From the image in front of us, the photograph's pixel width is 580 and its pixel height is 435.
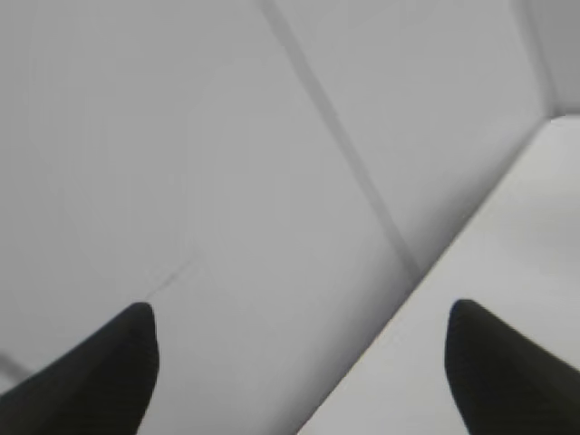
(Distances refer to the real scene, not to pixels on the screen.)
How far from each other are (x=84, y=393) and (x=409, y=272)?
58.4 centimetres

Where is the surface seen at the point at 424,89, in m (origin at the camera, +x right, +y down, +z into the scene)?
(0.174, -0.147, 0.580)

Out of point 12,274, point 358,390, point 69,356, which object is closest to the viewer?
point 69,356

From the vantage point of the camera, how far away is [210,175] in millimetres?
432

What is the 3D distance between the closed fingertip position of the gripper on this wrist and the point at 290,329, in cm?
41.9

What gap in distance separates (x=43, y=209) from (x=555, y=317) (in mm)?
510

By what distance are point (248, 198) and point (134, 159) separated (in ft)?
0.387

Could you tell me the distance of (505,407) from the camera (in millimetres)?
90

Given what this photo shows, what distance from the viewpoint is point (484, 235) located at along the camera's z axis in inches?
24.57

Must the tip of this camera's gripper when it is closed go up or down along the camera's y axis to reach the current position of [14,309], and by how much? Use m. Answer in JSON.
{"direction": "down", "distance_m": 0.049}

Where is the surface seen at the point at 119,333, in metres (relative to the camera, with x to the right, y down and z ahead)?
(-0.038, 0.029, 0.100)

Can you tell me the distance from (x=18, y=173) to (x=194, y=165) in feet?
0.462

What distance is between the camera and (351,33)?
1.636 feet

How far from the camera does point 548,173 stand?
26.30 inches

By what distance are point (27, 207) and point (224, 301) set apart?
20.3cm

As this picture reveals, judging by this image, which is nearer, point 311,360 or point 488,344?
point 488,344

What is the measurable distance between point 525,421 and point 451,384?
0.034 metres

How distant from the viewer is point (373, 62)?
52.4 centimetres

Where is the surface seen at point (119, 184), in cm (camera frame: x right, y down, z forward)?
(-14.7, -1.6, 38.5)

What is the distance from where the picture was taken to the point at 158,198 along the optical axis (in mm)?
407

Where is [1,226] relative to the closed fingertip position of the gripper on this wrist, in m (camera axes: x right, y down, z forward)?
(-0.221, -0.018, 0.221)

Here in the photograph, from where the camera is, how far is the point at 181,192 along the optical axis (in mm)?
418

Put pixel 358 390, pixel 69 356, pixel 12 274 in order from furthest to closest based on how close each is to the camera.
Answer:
1. pixel 358 390
2. pixel 12 274
3. pixel 69 356

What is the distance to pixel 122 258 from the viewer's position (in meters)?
0.396

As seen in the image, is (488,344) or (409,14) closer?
(488,344)

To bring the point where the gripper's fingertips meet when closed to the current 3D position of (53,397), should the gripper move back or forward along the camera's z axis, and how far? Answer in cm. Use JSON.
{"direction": "back", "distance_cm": 4.3}

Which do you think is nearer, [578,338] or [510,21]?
[578,338]
